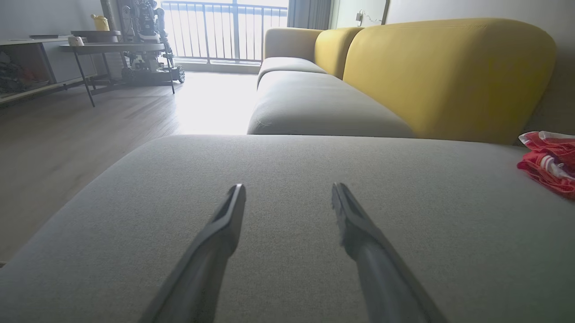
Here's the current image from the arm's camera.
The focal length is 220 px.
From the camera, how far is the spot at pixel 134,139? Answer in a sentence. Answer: The spot at pixel 134,139 sits about 1.246 m away.
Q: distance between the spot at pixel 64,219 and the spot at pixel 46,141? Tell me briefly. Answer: Roughly 1.388 m in a straight line.
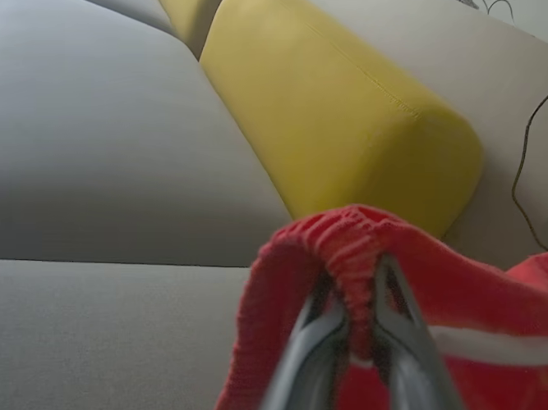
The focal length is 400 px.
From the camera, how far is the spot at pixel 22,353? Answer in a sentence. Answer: The spot at pixel 22,353 sits about 0.380 m away.
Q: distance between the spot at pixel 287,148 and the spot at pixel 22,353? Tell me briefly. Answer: Roughly 0.732 m in a straight line.
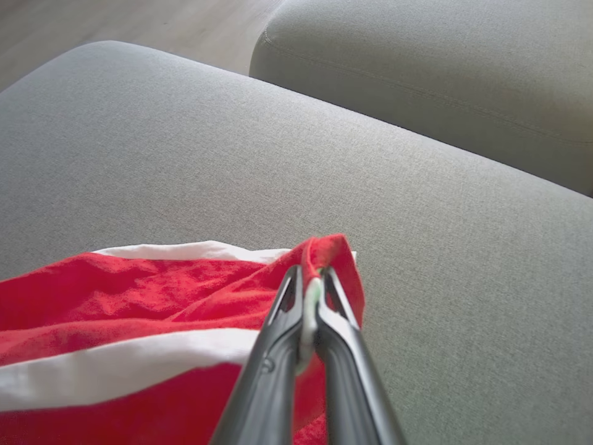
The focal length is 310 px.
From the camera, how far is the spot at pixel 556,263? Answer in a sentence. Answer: The spot at pixel 556,263 sits about 0.257 m away.
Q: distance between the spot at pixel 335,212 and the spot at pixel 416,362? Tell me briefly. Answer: Roughly 0.138 m in a straight line.
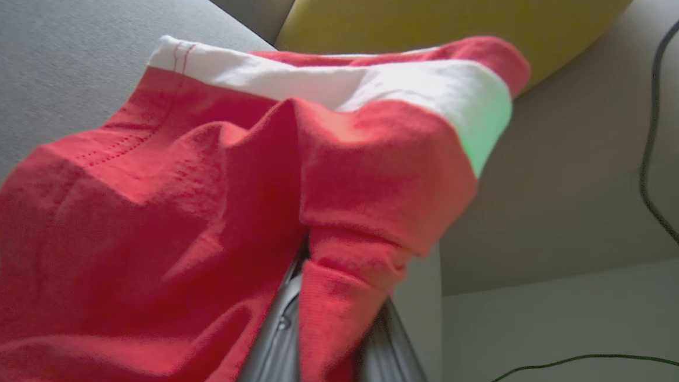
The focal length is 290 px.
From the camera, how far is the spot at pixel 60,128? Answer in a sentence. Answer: The spot at pixel 60,128 sits about 0.154 m away.
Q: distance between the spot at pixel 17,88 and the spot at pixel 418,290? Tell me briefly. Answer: Roughly 0.374 m in a straight line.
